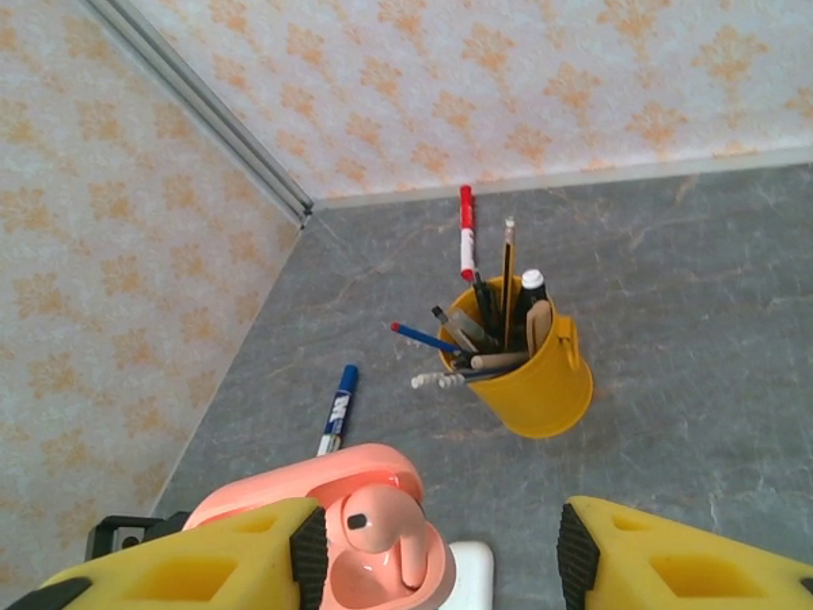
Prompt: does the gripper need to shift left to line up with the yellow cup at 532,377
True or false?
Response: False.

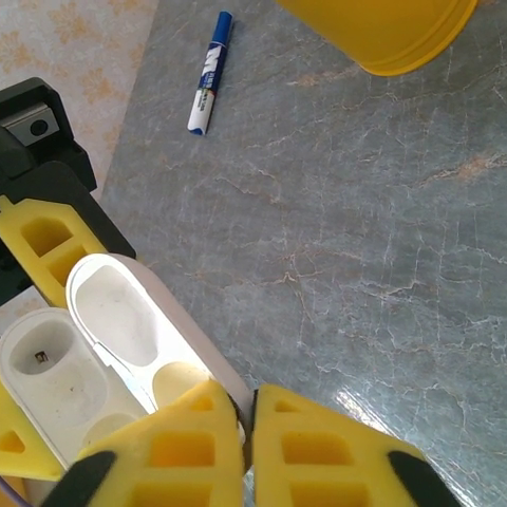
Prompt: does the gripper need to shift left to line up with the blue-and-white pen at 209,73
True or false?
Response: True.

